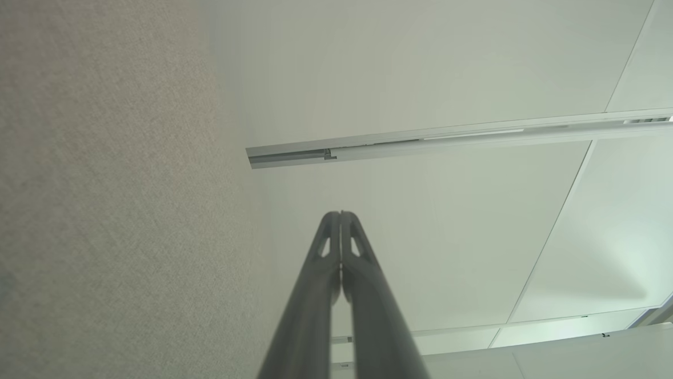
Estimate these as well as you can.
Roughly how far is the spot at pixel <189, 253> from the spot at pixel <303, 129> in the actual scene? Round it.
about 0.53 m
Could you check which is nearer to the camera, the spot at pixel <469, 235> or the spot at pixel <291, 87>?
the spot at pixel <291, 87>
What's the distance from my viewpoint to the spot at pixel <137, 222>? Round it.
about 0.19 m
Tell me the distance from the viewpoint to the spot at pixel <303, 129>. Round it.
about 0.72 m
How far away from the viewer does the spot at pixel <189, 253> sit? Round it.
about 0.24 m
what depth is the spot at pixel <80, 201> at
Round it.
about 0.15 m
